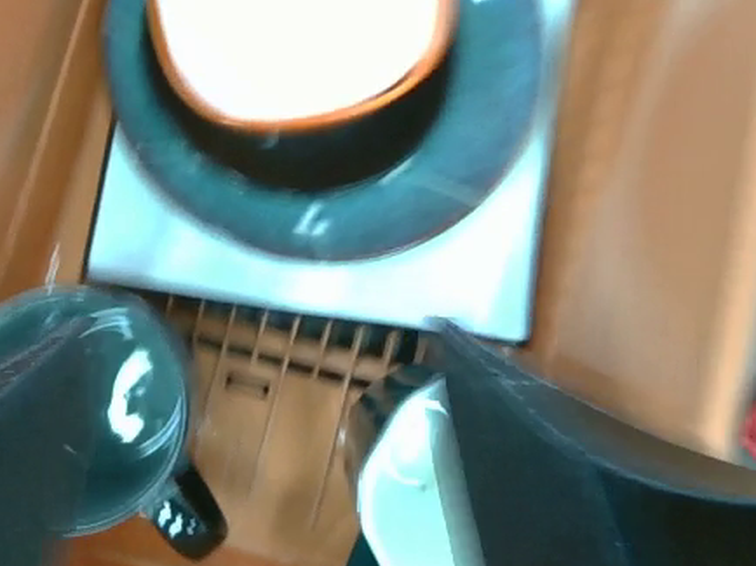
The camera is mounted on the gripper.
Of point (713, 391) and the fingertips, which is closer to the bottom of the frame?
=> Point (713, 391) is nearer the bottom of the frame than the fingertips.
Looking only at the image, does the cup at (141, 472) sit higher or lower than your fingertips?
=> In the image, the cup at (141, 472) appears lower than the fingertips.
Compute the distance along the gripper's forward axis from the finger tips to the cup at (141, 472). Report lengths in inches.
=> Roughly 0.6 inches ahead of the tips.
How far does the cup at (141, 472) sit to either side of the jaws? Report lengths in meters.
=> Just about 0.046 meters left.
